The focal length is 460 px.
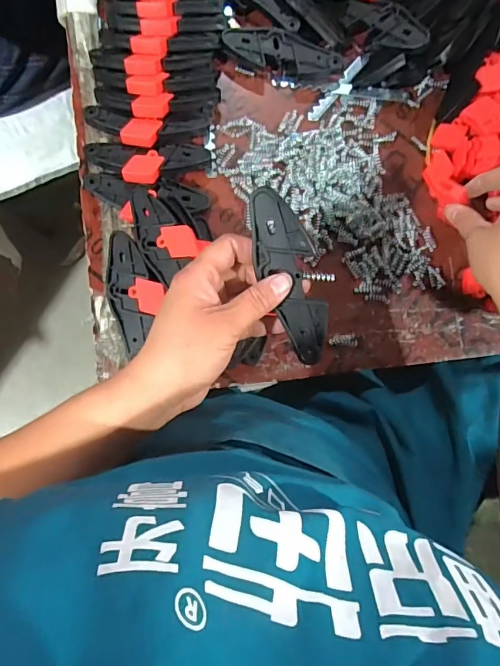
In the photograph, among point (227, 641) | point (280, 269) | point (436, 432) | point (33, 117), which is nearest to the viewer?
point (227, 641)

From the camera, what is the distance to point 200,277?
0.300 m

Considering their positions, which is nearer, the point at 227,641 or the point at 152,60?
the point at 227,641

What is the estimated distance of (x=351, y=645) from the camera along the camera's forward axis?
0.578 ft

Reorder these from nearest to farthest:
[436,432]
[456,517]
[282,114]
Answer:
1. [456,517]
2. [436,432]
3. [282,114]

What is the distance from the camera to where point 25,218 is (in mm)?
1112

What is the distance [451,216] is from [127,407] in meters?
0.338

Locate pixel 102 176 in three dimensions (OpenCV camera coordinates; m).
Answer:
(-0.152, -0.162, 0.475)

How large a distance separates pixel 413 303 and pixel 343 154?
0.177 m

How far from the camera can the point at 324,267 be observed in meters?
0.486

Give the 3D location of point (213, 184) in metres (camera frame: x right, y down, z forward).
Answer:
(-0.039, -0.158, 0.488)

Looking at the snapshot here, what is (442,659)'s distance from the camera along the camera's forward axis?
174mm

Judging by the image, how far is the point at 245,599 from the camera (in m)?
0.173

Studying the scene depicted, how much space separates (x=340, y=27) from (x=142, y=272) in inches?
13.64

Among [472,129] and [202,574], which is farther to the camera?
[472,129]

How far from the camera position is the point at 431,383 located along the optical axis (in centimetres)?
49.3

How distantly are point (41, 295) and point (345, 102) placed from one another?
0.930 m

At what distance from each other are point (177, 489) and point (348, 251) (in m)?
0.352

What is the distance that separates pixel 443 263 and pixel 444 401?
0.485 feet

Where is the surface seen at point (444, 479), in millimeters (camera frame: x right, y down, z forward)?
(179, 135, 423)

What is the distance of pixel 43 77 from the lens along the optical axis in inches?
26.74

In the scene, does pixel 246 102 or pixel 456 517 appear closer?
pixel 456 517

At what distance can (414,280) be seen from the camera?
0.487 meters
